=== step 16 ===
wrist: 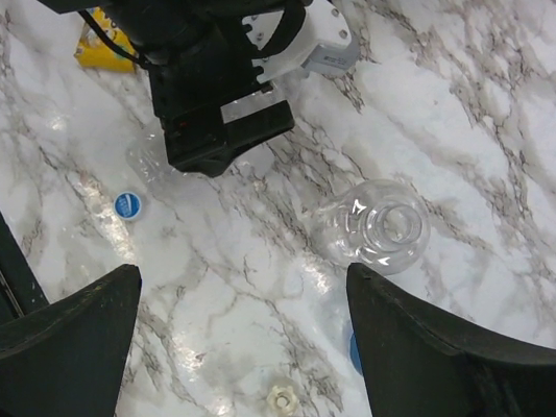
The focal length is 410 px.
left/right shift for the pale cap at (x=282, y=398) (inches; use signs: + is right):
+1.2
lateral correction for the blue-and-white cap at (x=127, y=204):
left
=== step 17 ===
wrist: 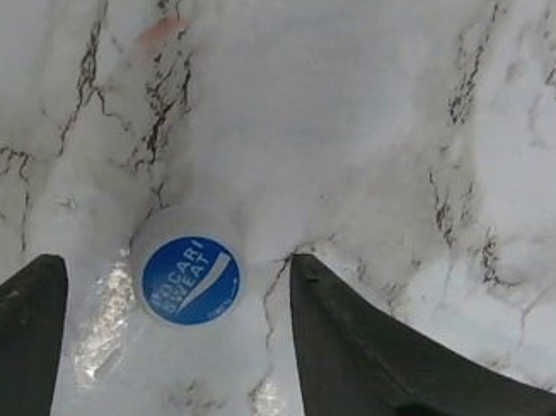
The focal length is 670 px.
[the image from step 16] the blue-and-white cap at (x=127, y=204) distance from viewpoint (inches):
16.0
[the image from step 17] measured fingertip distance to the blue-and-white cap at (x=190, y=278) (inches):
0.7
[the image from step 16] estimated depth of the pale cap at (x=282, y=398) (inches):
16.2
